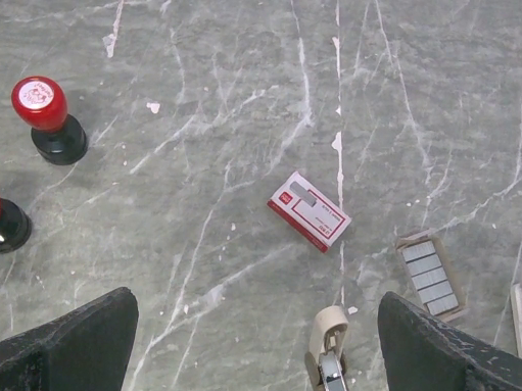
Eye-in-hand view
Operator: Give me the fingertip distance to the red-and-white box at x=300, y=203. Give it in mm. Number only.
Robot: 253
